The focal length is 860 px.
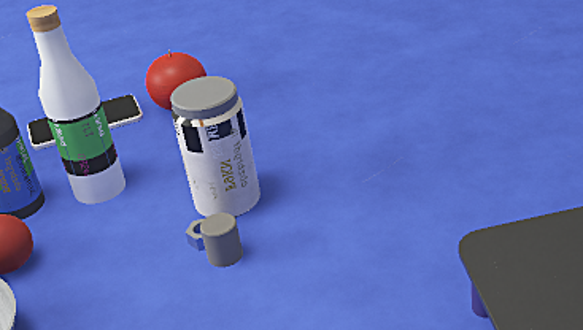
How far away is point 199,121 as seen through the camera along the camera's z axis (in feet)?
2.938

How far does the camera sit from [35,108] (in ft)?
4.073

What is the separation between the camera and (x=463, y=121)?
3.500 ft

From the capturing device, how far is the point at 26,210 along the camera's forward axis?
102.2 cm

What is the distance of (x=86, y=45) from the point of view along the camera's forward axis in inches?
54.82

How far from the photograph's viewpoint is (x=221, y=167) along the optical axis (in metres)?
0.924

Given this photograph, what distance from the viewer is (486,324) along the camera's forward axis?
0.781 meters

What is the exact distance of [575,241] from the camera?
2.401 feet
